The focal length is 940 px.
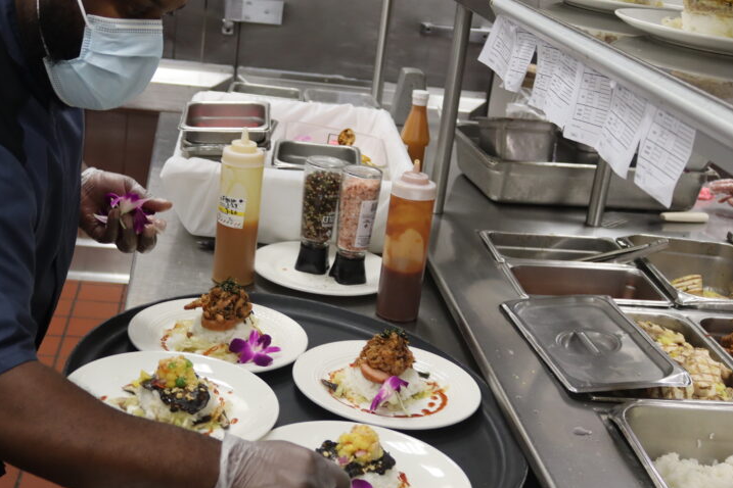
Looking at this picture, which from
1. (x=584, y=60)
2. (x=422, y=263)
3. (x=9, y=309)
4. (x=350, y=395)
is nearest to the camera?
(x=9, y=309)

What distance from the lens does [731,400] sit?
1.78 m

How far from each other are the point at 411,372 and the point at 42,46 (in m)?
0.85

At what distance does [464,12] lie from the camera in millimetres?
2409

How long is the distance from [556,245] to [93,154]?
2.80 metres

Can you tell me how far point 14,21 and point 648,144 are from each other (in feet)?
2.91

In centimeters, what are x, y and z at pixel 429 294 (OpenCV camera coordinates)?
(15, 12, 224)

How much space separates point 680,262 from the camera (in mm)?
2508

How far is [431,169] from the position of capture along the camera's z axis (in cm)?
293

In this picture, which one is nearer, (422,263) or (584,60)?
(584,60)

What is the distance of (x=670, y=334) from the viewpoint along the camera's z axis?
2.04 m

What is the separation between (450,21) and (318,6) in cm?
69

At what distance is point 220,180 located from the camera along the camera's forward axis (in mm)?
2130

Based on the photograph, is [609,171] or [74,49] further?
[609,171]

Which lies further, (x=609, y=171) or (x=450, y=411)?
(x=609, y=171)

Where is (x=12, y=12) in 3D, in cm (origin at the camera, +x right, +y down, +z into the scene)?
(-50, -33, 130)

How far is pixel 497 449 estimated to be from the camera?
1604 millimetres

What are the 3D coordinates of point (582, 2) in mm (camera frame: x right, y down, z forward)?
(414, -465, 1823)

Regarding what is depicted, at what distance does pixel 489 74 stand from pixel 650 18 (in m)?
3.28

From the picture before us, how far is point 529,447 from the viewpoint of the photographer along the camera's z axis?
5.14 feet

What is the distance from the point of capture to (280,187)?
7.51 feet

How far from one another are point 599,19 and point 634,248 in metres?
0.84

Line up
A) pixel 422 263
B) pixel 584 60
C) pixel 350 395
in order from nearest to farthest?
pixel 584 60
pixel 350 395
pixel 422 263
